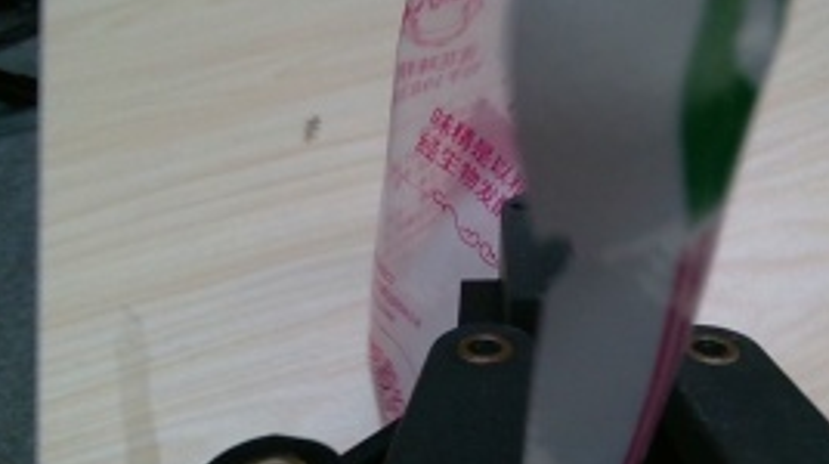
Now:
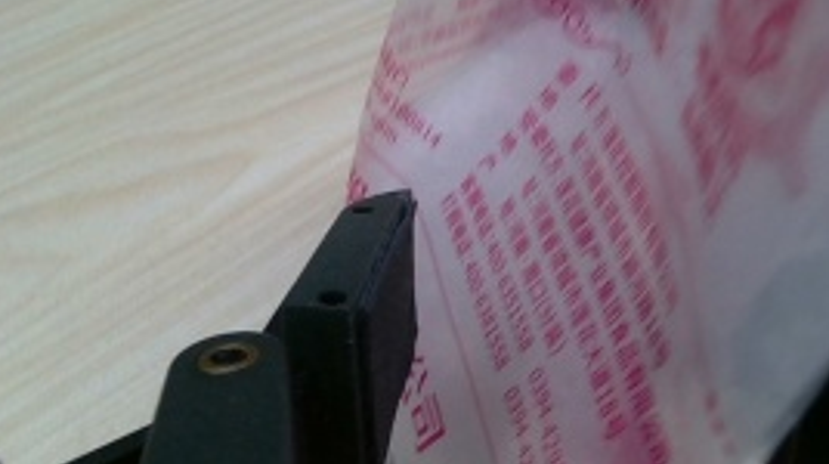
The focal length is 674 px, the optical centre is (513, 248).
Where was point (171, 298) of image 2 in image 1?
out of view
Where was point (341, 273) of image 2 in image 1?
on the gripper
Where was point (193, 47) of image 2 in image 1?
[815, 145]
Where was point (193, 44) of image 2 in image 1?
[815, 142]
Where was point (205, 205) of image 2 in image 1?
out of view
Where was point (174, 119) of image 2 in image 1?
[813, 207]
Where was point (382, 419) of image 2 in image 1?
on the gripper
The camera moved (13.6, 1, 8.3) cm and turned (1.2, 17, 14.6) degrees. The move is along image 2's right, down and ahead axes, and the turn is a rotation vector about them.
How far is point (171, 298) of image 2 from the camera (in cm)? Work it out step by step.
Match in image 1: out of view, so can't triangulate
Estimated depth ≈ 17.2 cm
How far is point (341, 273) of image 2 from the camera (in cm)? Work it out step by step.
Match in image 1: it moves with the camera, so can't triangulate
Estimated depth ≈ 8.3 cm
